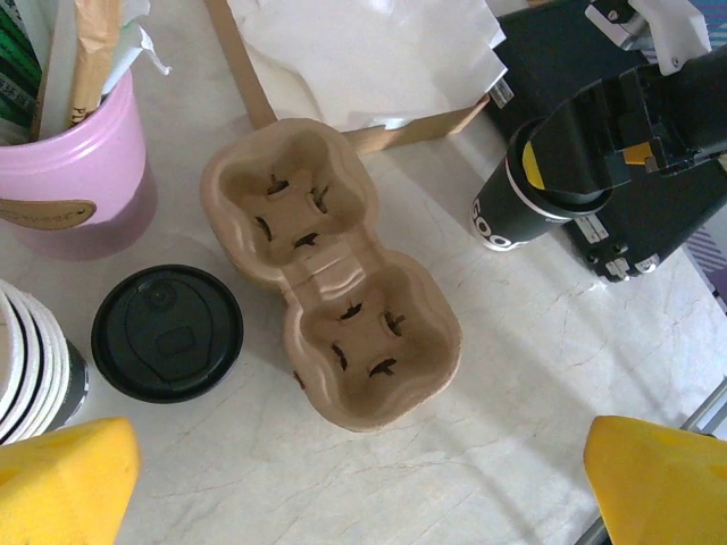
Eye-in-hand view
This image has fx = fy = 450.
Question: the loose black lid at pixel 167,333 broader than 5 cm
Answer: Yes

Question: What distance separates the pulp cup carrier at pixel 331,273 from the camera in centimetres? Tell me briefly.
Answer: Estimated at 29.4 cm.

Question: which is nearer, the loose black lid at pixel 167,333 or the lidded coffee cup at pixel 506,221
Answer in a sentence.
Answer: The loose black lid is the nearer one.

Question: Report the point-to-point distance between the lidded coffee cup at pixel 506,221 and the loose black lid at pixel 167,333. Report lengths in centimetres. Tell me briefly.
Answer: Approximately 28.5 cm.

